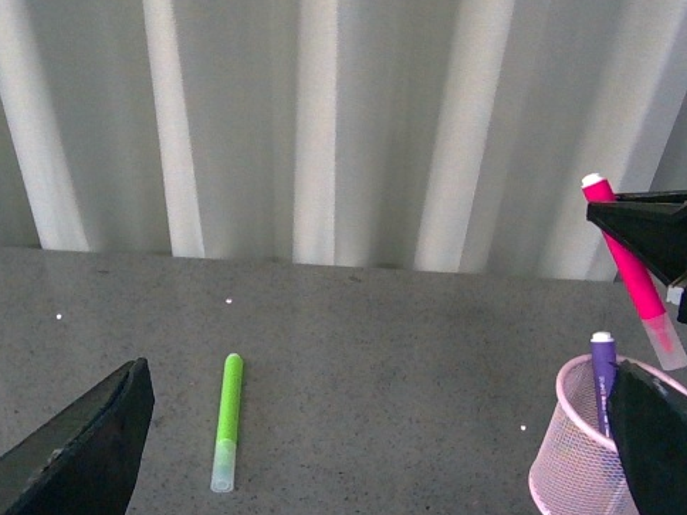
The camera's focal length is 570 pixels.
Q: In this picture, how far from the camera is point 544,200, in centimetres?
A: 67.5cm
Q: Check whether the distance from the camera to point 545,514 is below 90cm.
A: Yes
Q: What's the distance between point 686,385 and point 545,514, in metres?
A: 0.230m
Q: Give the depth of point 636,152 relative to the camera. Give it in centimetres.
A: 58.9cm
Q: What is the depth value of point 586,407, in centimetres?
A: 40.1cm
